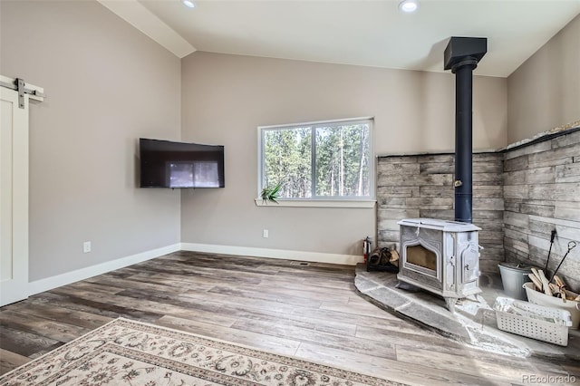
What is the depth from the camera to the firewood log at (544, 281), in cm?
213.7
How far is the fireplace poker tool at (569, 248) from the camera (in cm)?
211.2
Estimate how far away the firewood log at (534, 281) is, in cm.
221.9
